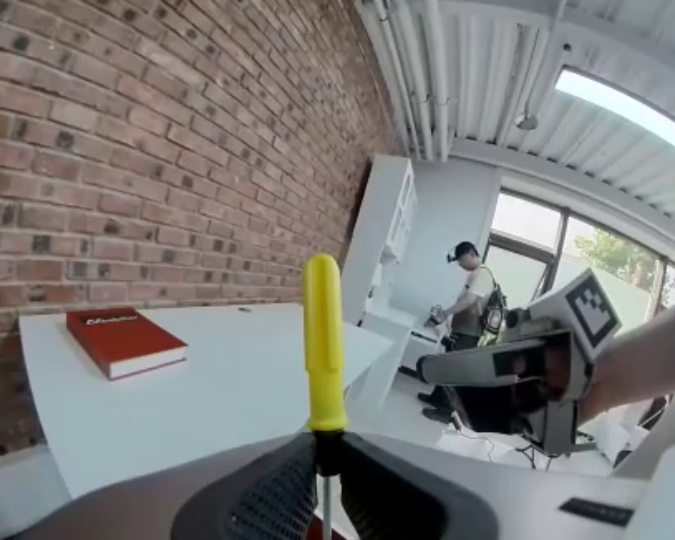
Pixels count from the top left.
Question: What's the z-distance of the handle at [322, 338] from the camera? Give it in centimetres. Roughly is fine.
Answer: approx. 11 centimetres

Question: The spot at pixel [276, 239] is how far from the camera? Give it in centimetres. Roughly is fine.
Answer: approx. 119 centimetres

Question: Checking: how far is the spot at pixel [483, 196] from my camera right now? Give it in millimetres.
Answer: approx. 2758 millimetres

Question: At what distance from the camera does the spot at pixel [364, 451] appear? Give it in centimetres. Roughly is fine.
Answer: approx. 8 centimetres

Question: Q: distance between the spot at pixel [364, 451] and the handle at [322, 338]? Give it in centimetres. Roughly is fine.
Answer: approx. 5 centimetres

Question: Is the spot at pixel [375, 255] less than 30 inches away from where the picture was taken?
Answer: no

